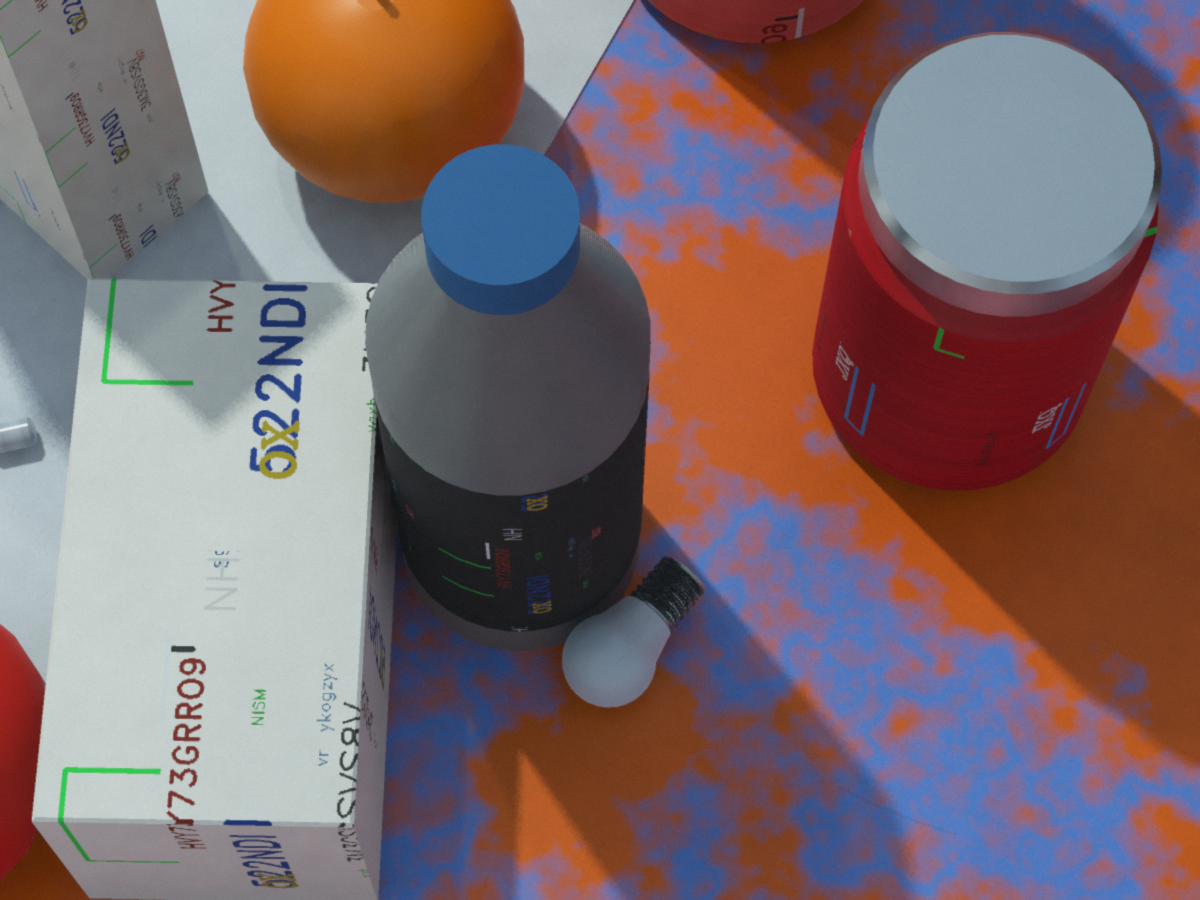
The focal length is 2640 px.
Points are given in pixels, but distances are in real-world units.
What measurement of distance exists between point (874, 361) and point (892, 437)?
0.032 meters

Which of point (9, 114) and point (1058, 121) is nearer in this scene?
point (1058, 121)

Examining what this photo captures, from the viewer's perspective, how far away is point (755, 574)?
65.5cm

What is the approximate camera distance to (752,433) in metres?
0.670

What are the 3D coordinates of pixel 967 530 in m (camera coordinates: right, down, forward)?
(0.092, 0.020, 0.660)

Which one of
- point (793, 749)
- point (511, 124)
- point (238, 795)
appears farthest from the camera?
point (511, 124)

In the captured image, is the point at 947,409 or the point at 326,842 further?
the point at 947,409

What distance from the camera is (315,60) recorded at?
25.22 inches

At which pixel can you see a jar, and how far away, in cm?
[983, 258], 56.3 cm

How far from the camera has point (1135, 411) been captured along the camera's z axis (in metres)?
0.672

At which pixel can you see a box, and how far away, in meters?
(221, 598), 0.575 meters

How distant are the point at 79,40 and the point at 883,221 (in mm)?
185

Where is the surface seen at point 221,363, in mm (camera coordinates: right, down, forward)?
(-85, -20, 597)

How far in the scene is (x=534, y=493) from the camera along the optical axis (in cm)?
55.2

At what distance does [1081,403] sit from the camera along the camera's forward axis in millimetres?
641

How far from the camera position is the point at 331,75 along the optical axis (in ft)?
2.098

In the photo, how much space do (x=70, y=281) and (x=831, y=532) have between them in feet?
0.678

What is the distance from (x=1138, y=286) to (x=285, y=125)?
0.732ft

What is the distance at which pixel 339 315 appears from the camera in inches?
23.68
